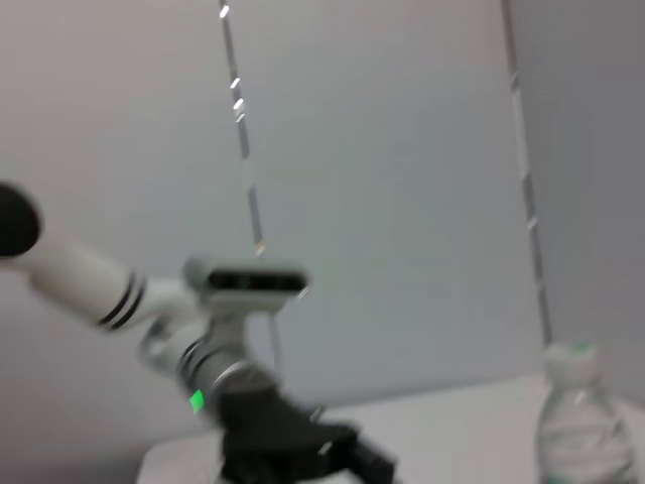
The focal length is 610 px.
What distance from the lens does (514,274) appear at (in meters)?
0.91

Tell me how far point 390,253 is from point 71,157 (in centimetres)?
45.5

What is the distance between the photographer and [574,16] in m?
0.76

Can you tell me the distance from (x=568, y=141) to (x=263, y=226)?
1.400ft

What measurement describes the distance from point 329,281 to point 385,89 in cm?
28.6

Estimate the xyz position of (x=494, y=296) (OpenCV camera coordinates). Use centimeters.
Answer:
(24.6, 8.0, 91.2)

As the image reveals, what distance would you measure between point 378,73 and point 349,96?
5.3cm

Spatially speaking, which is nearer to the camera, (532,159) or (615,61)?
(615,61)

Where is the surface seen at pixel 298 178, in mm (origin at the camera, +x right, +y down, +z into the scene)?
(-43, -91, 862)

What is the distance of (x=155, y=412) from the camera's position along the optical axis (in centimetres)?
84.4

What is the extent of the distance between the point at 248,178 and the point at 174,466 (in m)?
0.39

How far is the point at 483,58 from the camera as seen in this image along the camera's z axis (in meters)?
0.89

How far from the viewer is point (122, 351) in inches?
32.73

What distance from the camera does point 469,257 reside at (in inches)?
35.56

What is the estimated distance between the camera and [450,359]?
2.988 ft

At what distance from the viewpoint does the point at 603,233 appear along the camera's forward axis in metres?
0.78

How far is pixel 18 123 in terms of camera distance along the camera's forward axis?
0.80 metres

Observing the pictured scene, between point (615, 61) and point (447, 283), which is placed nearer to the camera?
point (615, 61)

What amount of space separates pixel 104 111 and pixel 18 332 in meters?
0.31

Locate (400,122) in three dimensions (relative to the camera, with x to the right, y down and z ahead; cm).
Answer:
(10.3, -17.4, 87.6)

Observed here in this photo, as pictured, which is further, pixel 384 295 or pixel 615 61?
pixel 384 295
